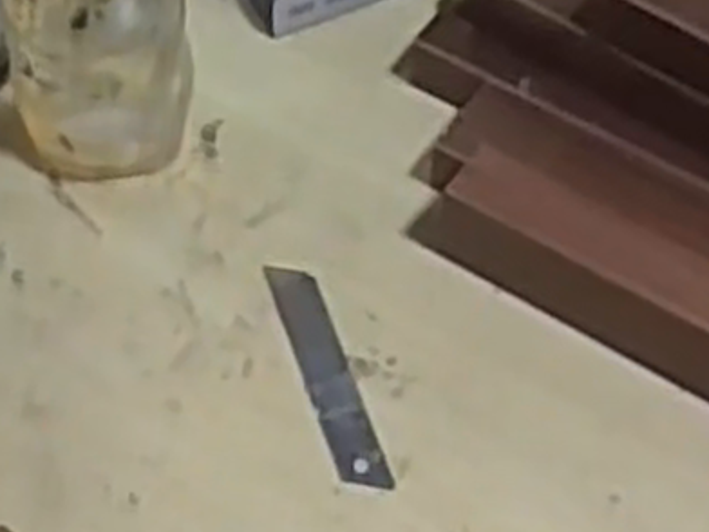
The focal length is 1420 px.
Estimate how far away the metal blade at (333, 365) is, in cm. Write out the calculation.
Endpoints: (285, 267), (370, 488)
True size ≈ 8.7 cm
Size in pixels = √((370 - 285)² + (488 - 267)²) = 237 px
Depth = focal length × true size / size in pixels = 1420 × 8.7 / 237 = 52.1 cm
